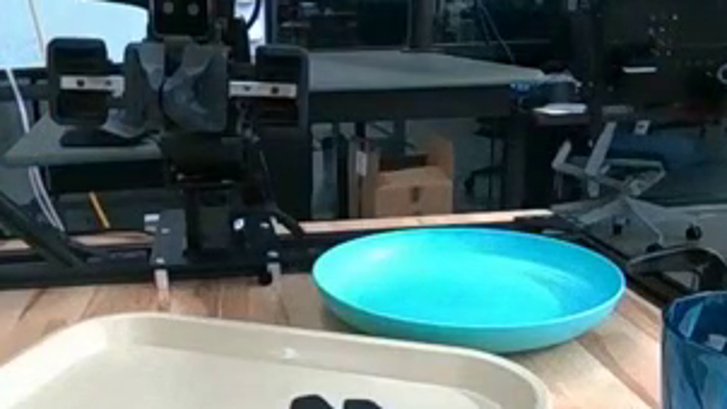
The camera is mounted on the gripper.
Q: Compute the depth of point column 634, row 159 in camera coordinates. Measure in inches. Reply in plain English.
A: The depth of point column 634, row 159 is 149.2 inches.
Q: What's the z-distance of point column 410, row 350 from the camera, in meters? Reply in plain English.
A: From where the picture was taken, point column 410, row 350 is about 0.529 meters away.
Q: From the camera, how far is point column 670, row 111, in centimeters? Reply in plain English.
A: From the viewpoint of this photo, point column 670, row 111 is 256.9 centimeters away.
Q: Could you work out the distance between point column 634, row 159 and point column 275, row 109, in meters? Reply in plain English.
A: The estimated distance from point column 275, row 109 to point column 634, row 159 is 3.444 meters.
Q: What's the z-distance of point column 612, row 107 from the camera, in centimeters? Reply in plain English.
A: From where the picture was taken, point column 612, row 107 is about 255.4 centimeters away.
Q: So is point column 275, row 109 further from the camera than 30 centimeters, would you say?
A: yes
